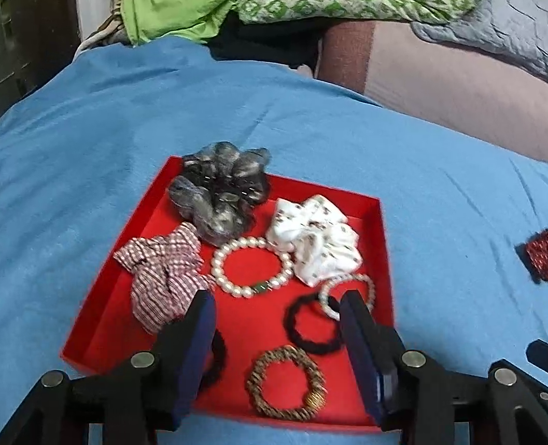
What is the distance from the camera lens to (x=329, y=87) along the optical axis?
571 millimetres

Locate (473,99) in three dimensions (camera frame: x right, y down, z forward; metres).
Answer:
(0.417, -0.256, 0.536)

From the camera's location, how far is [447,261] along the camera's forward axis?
321 millimetres

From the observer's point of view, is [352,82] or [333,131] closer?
[333,131]

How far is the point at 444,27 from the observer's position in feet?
1.628

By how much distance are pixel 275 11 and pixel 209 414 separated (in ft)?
2.176

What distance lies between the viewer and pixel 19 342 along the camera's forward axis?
195 millimetres

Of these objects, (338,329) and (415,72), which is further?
(415,72)

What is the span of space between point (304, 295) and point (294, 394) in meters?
0.086

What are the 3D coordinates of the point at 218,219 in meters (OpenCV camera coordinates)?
(-0.049, -0.003, 0.275)

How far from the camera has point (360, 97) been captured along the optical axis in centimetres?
58.4

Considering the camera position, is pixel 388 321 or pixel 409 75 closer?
pixel 388 321

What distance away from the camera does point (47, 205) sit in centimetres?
30.0

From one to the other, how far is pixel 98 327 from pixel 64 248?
0.102 meters

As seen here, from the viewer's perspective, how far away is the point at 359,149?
1.468 ft

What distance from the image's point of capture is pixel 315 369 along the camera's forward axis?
0.713 ft

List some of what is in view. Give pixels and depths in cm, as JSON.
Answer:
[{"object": "blue cloth", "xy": [84, 159], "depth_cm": 35.6}, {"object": "pinkish sofa", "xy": [479, 97], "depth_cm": 53.1}]

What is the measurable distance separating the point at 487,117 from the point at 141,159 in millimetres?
666
